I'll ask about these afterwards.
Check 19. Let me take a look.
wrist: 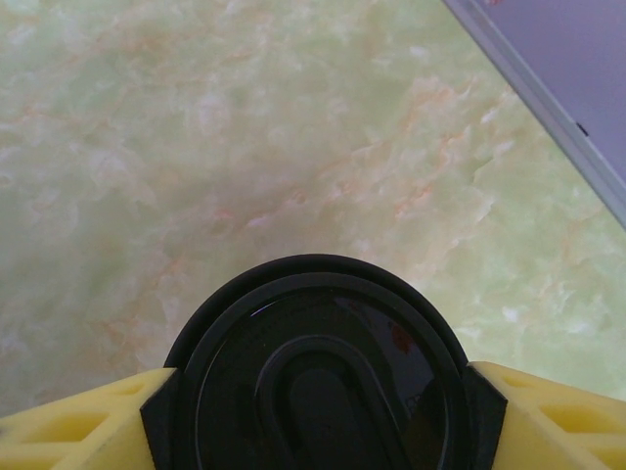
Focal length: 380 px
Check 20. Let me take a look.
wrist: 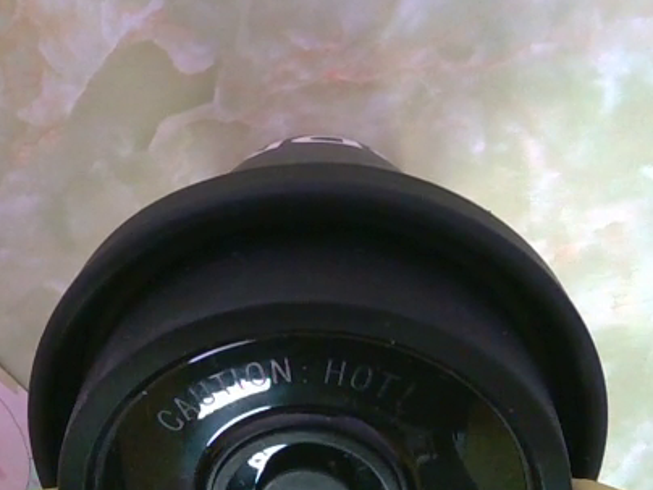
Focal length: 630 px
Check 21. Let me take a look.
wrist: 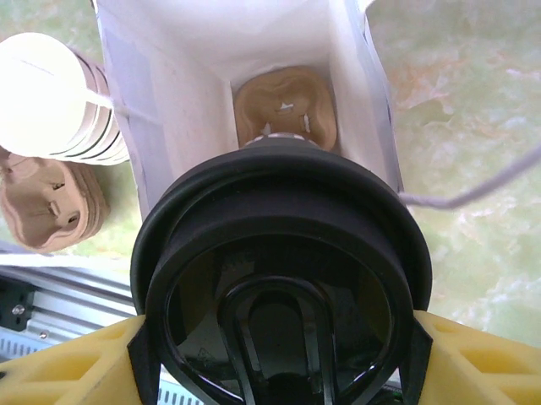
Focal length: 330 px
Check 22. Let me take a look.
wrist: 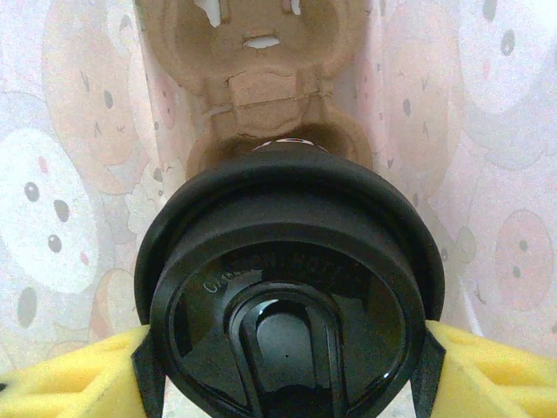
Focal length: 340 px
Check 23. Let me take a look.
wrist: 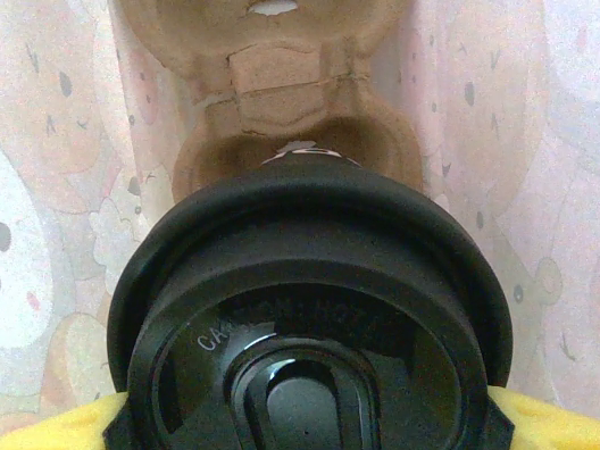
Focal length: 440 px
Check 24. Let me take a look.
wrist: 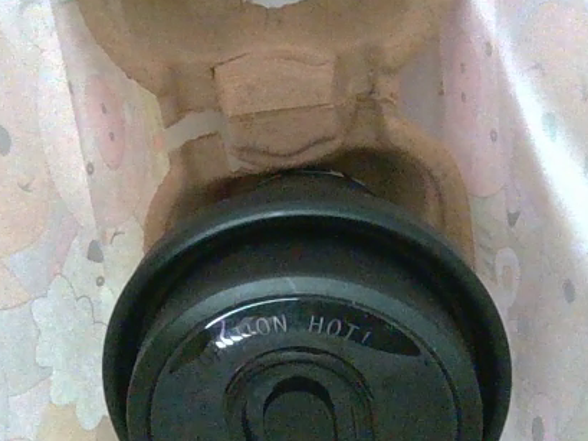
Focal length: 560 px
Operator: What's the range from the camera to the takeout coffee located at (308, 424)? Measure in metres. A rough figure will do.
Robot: I'd estimate 0.10 metres.
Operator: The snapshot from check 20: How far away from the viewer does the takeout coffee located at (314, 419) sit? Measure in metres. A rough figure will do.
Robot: I'd estimate 0.08 metres.
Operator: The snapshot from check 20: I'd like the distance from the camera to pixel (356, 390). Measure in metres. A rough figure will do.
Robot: Its depth is about 0.08 metres.
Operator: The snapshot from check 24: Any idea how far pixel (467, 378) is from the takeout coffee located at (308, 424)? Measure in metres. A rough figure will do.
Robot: It comes to 0.03 metres.
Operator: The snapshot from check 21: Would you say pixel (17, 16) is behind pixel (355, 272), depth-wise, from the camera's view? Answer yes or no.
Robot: Yes
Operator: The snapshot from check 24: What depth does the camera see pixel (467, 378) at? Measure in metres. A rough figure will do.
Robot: 0.10 metres.
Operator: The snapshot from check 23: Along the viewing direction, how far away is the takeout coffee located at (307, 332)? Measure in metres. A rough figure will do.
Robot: I'd say 0.08 metres.
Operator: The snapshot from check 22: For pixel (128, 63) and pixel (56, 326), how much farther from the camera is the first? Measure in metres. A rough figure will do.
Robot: I'd say 0.06 metres.
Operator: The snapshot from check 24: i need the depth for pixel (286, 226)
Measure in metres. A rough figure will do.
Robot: Roughly 0.11 metres.
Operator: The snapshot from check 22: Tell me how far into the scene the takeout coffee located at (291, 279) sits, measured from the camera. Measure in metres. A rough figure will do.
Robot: Close to 0.08 metres.
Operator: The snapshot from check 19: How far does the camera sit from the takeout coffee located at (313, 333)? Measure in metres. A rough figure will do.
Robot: I'd estimate 0.09 metres.
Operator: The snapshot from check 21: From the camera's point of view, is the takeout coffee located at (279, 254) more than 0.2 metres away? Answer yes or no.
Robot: No
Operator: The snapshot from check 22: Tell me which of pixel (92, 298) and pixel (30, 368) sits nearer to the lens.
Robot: I'd say pixel (30, 368).
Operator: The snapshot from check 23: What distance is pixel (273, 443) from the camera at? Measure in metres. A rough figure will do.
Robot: Somewhere near 0.08 metres.
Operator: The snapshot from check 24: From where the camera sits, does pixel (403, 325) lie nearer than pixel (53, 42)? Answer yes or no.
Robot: Yes
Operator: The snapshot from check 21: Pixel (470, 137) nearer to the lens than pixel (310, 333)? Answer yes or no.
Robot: No
